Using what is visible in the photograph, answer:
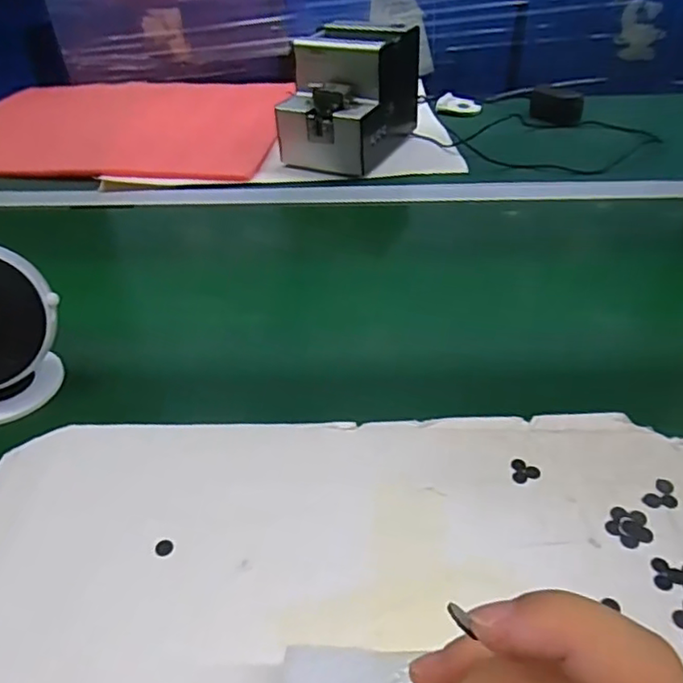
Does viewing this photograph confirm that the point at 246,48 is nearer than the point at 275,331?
Yes

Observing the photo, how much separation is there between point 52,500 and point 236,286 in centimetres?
99.6

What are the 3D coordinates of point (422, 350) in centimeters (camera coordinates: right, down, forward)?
(18.9, 2.2, 139.5)

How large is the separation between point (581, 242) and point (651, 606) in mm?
1073

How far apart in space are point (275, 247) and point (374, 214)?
0.232 metres

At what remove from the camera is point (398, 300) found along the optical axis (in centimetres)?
136.9

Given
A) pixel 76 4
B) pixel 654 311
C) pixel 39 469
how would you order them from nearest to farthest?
pixel 39 469
pixel 76 4
pixel 654 311

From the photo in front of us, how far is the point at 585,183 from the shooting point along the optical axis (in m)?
0.780

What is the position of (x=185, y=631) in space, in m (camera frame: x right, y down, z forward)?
(-0.086, 0.159, 0.328)

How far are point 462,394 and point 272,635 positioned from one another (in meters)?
1.126

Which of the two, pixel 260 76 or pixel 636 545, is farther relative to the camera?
pixel 260 76

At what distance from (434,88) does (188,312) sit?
2.260 ft

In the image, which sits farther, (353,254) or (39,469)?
(353,254)

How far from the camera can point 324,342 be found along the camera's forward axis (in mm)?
1414

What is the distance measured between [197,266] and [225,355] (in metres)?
0.218

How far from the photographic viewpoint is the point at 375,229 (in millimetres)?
1323

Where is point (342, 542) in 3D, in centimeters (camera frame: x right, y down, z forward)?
(0.1, 12.6, 37.5)

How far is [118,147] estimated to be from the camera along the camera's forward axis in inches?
38.05

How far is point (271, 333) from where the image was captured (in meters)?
1.393

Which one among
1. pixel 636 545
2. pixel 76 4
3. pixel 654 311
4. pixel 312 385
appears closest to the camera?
pixel 636 545

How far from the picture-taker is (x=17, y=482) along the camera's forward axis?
1.301 feet

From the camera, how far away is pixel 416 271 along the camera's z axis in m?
1.336

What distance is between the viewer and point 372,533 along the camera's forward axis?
1.241 ft
